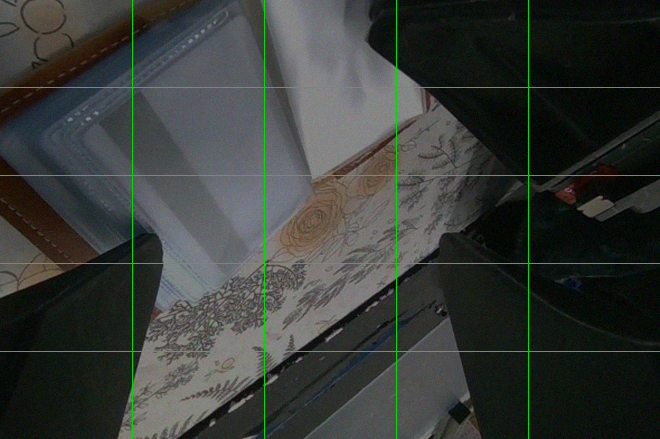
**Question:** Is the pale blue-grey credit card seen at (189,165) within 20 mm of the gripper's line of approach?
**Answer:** No.

